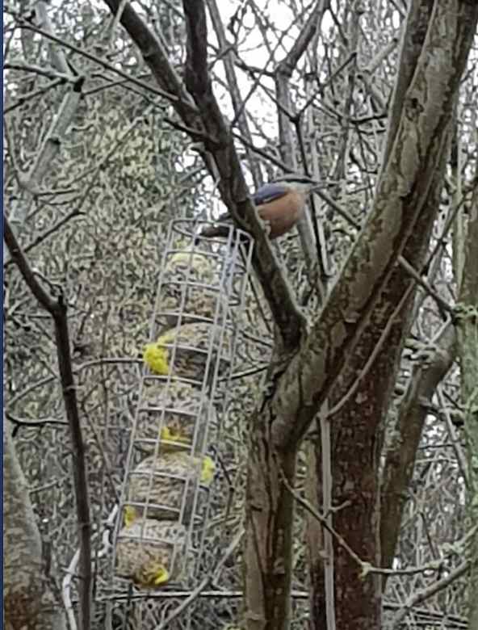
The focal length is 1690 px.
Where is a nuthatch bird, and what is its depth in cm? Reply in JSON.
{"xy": [275, 205], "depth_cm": 163.3}
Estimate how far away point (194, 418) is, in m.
1.576
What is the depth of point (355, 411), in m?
1.776
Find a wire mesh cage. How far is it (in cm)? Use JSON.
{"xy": [178, 413], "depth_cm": 155.8}
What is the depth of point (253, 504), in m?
1.552
